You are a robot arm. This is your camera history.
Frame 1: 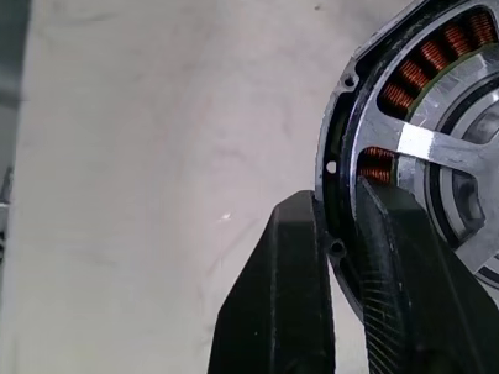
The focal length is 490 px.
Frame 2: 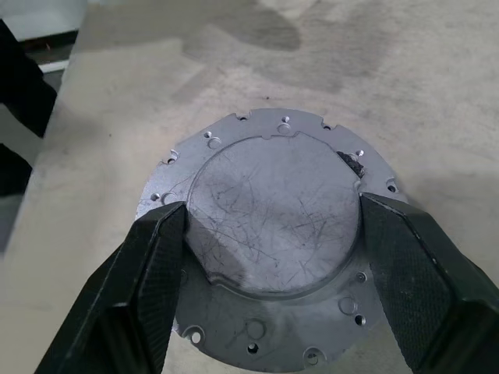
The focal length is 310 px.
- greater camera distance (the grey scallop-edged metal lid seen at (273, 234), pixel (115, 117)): pixel (115, 117)
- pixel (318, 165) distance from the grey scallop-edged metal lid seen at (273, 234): 1 inch
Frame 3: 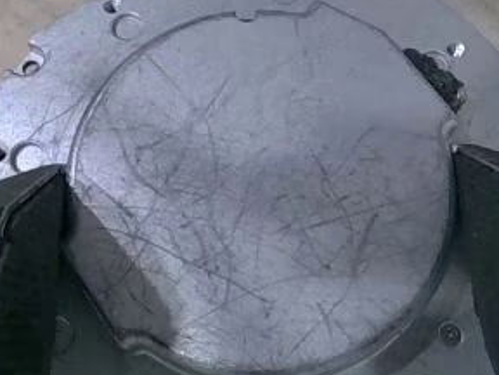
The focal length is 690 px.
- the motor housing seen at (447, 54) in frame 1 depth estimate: 4 inches
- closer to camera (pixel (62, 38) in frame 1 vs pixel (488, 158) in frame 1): pixel (488, 158) in frame 1
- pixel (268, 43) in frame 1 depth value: 5 inches
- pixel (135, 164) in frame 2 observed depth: 7 inches
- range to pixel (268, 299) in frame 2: 3 inches
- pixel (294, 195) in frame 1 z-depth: 3 inches
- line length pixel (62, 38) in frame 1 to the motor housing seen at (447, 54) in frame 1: 4 inches
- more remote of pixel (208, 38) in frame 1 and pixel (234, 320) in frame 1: pixel (208, 38) in frame 1
